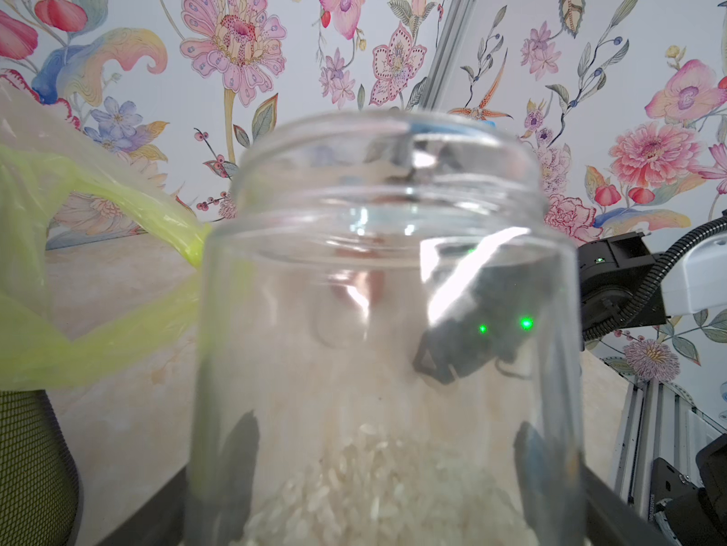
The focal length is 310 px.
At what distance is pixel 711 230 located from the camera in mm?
218

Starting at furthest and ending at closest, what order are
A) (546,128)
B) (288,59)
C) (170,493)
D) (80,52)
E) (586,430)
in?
(546,128)
(288,59)
(586,430)
(80,52)
(170,493)

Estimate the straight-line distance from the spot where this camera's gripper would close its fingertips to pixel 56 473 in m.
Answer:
0.283

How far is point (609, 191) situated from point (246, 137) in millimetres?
693

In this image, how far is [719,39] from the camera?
421 millimetres

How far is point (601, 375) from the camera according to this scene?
55.5 centimetres

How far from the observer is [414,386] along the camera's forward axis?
9.3 centimetres

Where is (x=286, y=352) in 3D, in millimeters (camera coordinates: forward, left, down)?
(105, 25, 25)

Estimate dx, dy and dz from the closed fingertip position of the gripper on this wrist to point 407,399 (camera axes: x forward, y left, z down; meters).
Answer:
(-0.007, -0.006, -0.014)

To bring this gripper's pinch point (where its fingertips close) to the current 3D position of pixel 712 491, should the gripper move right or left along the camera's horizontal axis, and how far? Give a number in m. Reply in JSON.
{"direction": "right", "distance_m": 0.379}

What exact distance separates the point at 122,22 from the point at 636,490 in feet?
2.863

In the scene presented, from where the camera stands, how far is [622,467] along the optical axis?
17.26 inches

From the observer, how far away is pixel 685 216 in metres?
0.498

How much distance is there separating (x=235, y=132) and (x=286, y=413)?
543 mm

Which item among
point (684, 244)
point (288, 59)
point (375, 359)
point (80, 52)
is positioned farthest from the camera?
point (288, 59)

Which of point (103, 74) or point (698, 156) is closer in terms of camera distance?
point (103, 74)

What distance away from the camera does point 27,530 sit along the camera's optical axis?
0.216 meters

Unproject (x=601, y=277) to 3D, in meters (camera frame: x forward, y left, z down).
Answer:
(0.246, -0.204, 0.004)

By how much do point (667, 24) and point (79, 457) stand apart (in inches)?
36.93

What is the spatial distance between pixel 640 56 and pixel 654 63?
2.6 cm

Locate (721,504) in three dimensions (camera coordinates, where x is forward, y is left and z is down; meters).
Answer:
(0.299, -0.379, 0.229)

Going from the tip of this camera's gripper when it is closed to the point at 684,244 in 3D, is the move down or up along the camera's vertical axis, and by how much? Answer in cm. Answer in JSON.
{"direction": "up", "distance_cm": 6.9}

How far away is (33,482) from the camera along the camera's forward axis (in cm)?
21.9

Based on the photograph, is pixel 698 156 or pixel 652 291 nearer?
pixel 652 291

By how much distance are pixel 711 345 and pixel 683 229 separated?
0.210 m

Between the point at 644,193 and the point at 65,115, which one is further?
the point at 644,193

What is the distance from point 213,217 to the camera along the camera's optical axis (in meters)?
0.589
